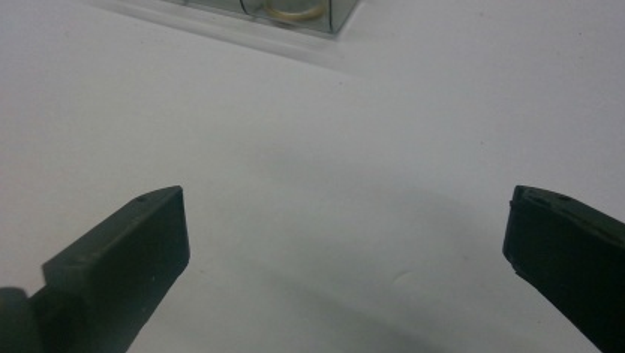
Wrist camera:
Prompt: Which is closer to where the photo was taken from, the spot at pixel (123,62) or the spot at pixel (403,332)?
Response: Pretty sure it's the spot at pixel (403,332).

Prompt: Which of these two is further from the camera: the spot at pixel (525,207), the spot at pixel (435,102)?
Response: Looks like the spot at pixel (435,102).

Prompt: The spot at pixel (71,65) — depth? No need to be exact.
Response: 8in from the camera.

Prompt: Who's closer to the camera, the spot at pixel (547,177) or the spot at pixel (501,83)?
Response: The spot at pixel (547,177), by the look of it.

Prompt: What's the straight distance from the spot at pixel (435,102) over to the spot at pixel (403,332)? No need to be exact.
Response: The distance is about 5in.

